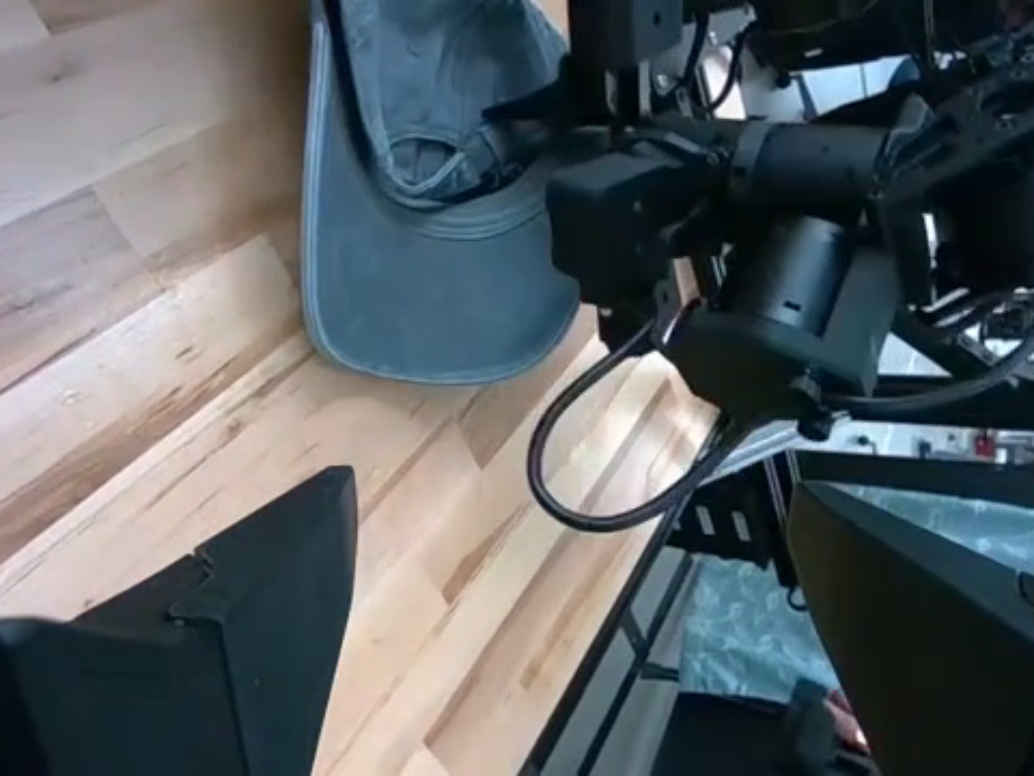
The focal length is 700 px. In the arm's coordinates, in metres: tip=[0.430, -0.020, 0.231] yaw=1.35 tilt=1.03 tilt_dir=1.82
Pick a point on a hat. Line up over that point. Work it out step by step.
Hat: at (442, 302)
Where the gripper would land: (35, 470)
Error right in the image: about 0.165 m
Error up in the image: about 0.078 m
Image right, in the arm's axes = (cos(yaw), sin(yaw)) = (cos(1.35), sin(1.35)) = (0.219, 0.976)
Image up, in the arm's axes = (-sin(yaw), cos(yaw)) = (-0.976, 0.219)
Move = error right * image right + error up * image up = 0.165 * (0.219, 0.976) + 0.078 * (-0.976, 0.219) = (-0.040, 0.178) m
Target = tip + move = (0.430, -0.020) + (-0.040, 0.178) = (0.390, 0.158) m
Length of the move = sqrt((-0.040)^2 + 0.178^2) = 0.182 m
Already lined up (within 0.02 m)? 0.182 >= 0.02, so no
